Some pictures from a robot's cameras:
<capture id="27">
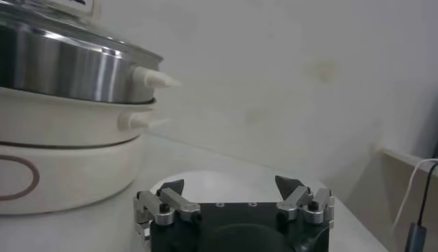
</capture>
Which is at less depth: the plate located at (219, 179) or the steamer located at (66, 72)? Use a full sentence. Of the plate located at (219, 179) and the steamer located at (66, 72), nearest the camera position is the steamer.
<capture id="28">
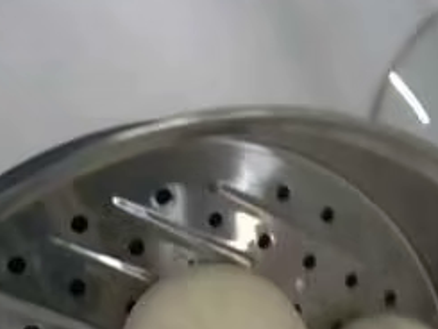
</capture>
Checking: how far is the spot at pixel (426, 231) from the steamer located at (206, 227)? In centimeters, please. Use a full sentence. As the crow flies, the spot at pixel (426, 231) to the steamer located at (206, 227) is 10.2 centimetres.
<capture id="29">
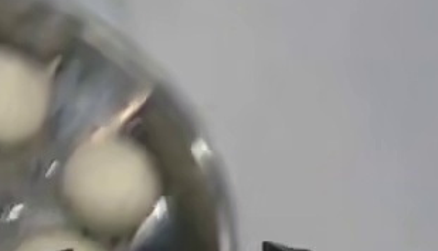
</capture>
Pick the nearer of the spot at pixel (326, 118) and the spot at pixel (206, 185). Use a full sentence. Weighing the spot at pixel (326, 118) against the spot at pixel (206, 185) for camera distance, the nearer is the spot at pixel (206, 185).
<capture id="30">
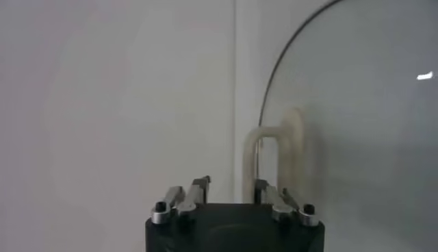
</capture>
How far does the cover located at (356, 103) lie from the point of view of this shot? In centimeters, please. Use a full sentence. By my estimate, the cover located at (356, 103) is 16.7 centimetres from the camera.
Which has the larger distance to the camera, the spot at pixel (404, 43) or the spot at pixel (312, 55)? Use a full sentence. Comparing how far the spot at pixel (404, 43) and the spot at pixel (312, 55) are from the camera, the farther is the spot at pixel (312, 55).
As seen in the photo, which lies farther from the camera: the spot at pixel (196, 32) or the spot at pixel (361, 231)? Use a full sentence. Between the spot at pixel (196, 32) and the spot at pixel (361, 231), the one lying at greater depth is the spot at pixel (196, 32).
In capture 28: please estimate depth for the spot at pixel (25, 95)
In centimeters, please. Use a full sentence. By my estimate, the spot at pixel (25, 95) is 35.9 centimetres from the camera.
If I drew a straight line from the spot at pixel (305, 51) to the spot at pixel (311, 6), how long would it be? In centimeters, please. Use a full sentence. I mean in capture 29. The spot at pixel (305, 51) and the spot at pixel (311, 6) are 5.3 centimetres apart.
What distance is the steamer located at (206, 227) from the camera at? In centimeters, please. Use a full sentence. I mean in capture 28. The steamer located at (206, 227) lies at roughly 24.4 centimetres from the camera.
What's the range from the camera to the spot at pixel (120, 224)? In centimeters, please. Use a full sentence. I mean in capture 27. Seen from the camera, the spot at pixel (120, 224) lies at a depth of 29.0 centimetres.
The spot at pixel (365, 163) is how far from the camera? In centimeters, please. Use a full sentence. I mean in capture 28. From the lens, the spot at pixel (365, 163) is about 23.9 centimetres away.
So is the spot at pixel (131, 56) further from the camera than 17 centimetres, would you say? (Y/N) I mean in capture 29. Y
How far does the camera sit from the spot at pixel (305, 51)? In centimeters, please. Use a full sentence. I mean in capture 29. The z-distance from the camera to the spot at pixel (305, 51) is 56.8 centimetres.
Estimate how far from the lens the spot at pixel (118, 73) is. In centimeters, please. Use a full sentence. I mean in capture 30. The distance from the camera to the spot at pixel (118, 73) is 46.6 centimetres.
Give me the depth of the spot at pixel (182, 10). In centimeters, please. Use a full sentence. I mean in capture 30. The scene depth at the spot at pixel (182, 10) is 47.1 centimetres.
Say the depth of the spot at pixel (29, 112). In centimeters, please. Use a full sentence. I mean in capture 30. The distance between the lens and the spot at pixel (29, 112) is 45.3 centimetres.
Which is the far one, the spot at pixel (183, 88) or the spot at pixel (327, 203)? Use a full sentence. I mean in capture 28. Checking the spot at pixel (183, 88) against the spot at pixel (327, 203), the farther from the camera turns out to be the spot at pixel (183, 88).
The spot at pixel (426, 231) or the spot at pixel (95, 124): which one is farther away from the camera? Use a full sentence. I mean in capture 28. Given the spot at pixel (426, 231) and the spot at pixel (95, 124), the farther one from the lens is the spot at pixel (95, 124).
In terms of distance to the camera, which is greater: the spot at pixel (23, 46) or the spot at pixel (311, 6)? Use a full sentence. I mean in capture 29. Between the spot at pixel (23, 46) and the spot at pixel (311, 6), the object deeper in the scene is the spot at pixel (311, 6).
